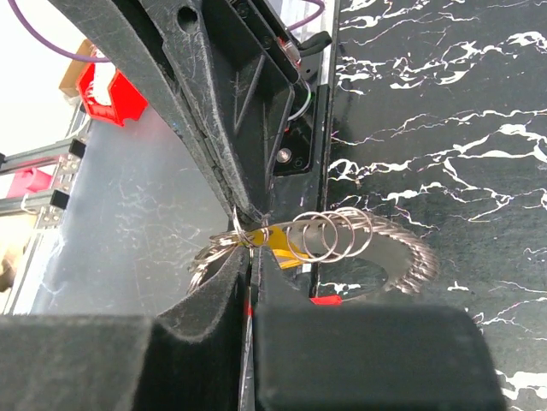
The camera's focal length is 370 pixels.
Of the spot at 38,114 and the spot at 231,300, the one farther from the camera is the spot at 38,114.
A string stretched from the spot at 44,91 to the spot at 231,300 would measure 99 inches.
The distance between the lens and the spot at 263,194 is 6 inches.
Depth comparison of the spot at 44,91 and the spot at 166,148: the farther is the spot at 44,91.
Comparing the spot at 404,218 and the spot at 161,395, the smaller distance from the camera belongs to the spot at 161,395.
The vector from the spot at 38,114 to the spot at 404,218 has a length of 92 inches.
Measured in 3D, the distance from the spot at 161,395 to the spot at 166,148 is 23 inches.
